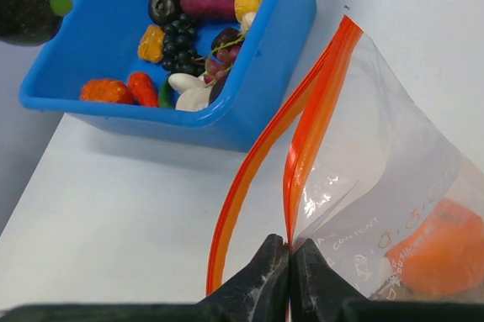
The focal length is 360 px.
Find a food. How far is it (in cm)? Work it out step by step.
Position in the image: (103, 90)
Opposite edges: (82, 89), (131, 92)
Size in pixels = √((131 - 82)² + (92 - 89)²) = 49 px
Real size ≈ 7.4 cm
Distance = focal length · real size / size in pixels = 360 · 7.4 / 49 = 54.4 cm
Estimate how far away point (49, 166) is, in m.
0.649
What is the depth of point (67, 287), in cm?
51.6
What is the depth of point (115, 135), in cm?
60.3
